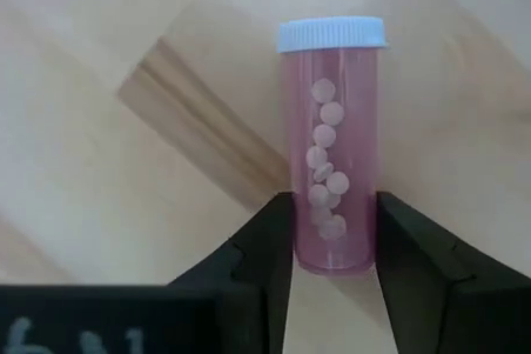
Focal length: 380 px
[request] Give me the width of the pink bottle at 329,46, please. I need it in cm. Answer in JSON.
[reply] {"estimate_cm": 2.3}
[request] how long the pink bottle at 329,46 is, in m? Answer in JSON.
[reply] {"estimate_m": 0.063}
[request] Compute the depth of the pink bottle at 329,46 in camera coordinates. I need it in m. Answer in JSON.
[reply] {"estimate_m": 0.086}
